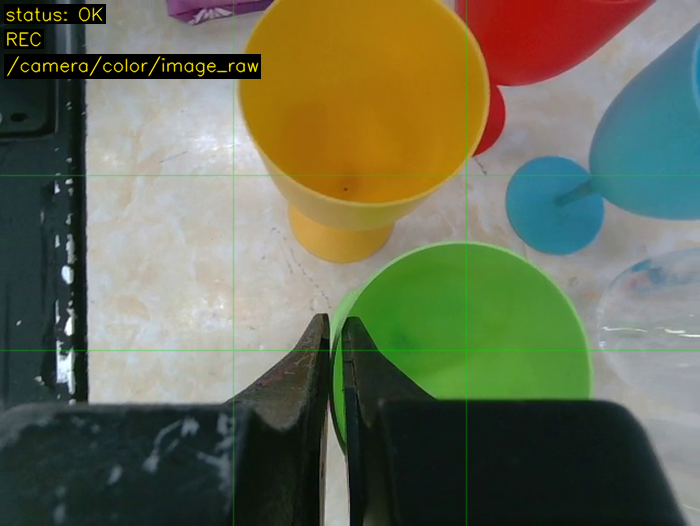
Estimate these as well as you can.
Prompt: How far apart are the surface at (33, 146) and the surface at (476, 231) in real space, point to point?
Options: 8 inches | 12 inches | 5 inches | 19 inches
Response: 12 inches

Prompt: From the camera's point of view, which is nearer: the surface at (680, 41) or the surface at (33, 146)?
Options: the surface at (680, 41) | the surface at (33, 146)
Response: the surface at (680, 41)

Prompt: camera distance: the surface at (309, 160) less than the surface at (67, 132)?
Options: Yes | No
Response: Yes

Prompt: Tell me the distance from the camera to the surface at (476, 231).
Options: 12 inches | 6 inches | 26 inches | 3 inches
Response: 12 inches

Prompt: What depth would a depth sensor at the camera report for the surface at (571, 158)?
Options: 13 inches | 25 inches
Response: 13 inches

